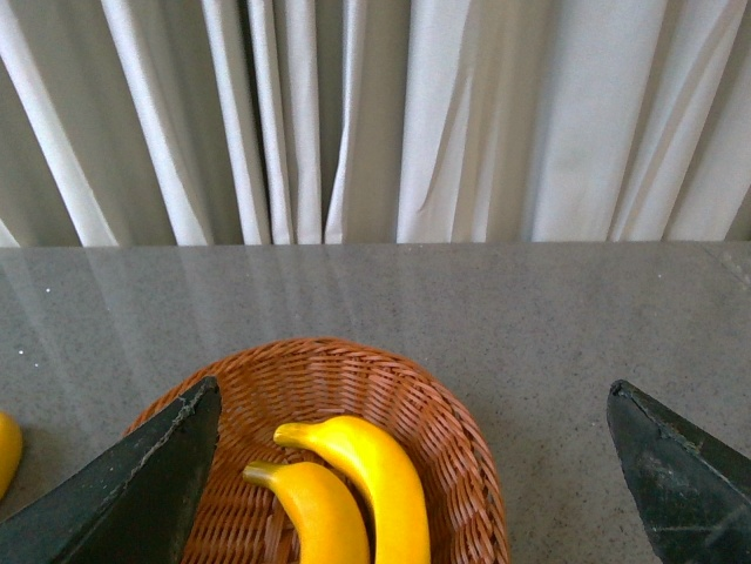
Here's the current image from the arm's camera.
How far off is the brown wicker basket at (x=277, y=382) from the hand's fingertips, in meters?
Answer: 0.287 metres.
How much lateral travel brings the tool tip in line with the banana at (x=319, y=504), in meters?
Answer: 0.041 metres to the left.
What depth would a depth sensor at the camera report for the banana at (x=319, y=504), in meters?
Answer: 0.276 metres.
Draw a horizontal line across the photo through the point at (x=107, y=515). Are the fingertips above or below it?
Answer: Above.
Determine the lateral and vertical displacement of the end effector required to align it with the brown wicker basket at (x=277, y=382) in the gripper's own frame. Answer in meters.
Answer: 0.086 metres to the left; 0.180 metres down.
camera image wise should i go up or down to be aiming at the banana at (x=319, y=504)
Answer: Down.
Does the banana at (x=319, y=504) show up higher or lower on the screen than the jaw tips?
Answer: Lower.
